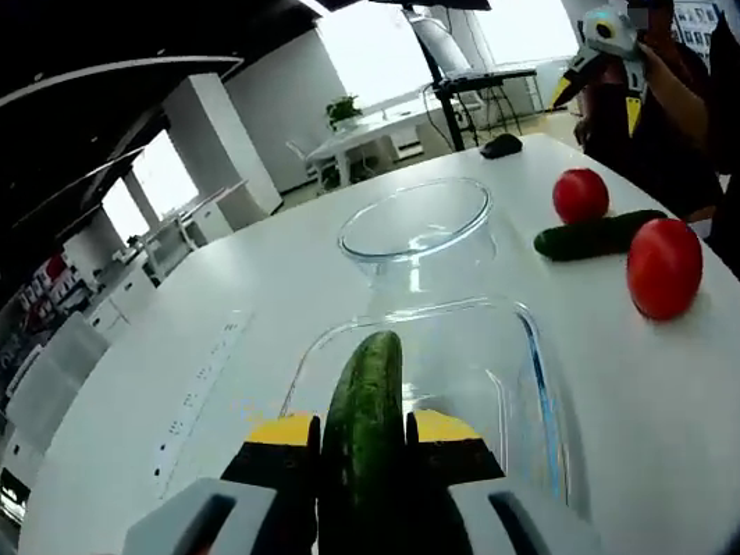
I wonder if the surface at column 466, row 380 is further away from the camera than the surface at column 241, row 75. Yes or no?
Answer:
no
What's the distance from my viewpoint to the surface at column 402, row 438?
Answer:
Looks like 94 millimeters.
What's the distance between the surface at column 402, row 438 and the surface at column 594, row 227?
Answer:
Best guess: 246 millimeters.
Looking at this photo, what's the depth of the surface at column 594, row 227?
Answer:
Somewhere near 207 millimeters.
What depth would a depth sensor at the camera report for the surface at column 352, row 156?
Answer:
It's about 2241 millimeters away.
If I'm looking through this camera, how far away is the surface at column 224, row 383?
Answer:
284 millimeters.
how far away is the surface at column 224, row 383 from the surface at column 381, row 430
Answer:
Around 262 millimeters.
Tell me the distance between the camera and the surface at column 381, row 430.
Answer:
Looks like 92 millimeters.
